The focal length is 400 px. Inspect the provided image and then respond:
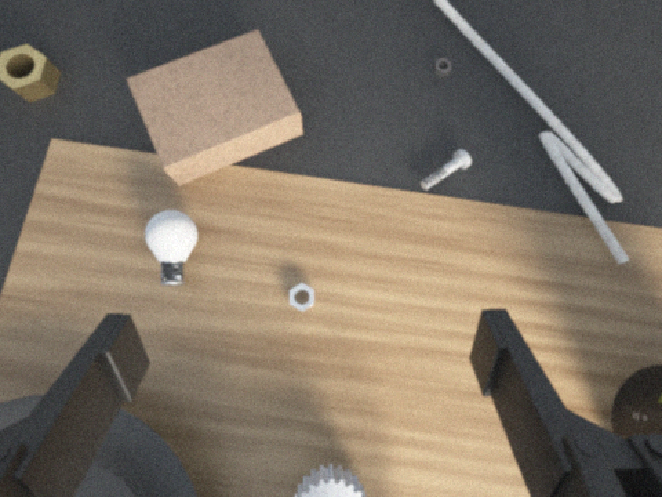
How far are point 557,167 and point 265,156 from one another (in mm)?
175

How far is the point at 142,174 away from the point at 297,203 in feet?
0.299

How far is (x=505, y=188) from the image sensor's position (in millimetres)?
235

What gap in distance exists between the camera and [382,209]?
23.0cm

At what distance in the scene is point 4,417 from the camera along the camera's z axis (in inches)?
7.27

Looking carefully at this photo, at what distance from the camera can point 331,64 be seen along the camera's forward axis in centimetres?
25.1

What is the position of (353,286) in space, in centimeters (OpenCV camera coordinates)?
(1.3, 2.1, 22.0)

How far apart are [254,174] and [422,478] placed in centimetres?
18.7

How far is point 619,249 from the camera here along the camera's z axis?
22.2 cm

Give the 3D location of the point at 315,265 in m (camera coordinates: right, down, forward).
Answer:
(-0.009, 0.010, 0.222)

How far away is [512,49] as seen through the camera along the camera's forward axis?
0.256 metres

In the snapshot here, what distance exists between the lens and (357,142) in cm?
23.9

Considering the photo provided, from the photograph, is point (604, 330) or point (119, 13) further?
point (119, 13)

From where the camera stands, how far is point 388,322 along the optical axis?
0.216m

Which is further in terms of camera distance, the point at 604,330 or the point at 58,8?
the point at 58,8

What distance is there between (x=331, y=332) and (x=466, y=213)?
10.4 centimetres
